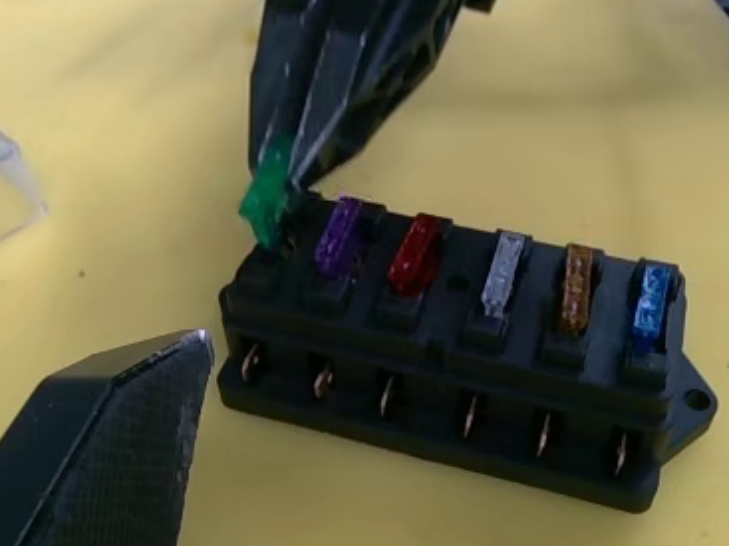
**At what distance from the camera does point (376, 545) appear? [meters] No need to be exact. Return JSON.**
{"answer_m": 0.15}

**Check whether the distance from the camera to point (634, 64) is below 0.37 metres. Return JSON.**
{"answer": true}

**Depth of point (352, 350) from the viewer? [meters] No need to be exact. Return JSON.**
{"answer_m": 0.15}

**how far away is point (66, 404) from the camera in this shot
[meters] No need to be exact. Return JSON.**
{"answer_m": 0.07}

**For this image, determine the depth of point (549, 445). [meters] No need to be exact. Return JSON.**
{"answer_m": 0.15}

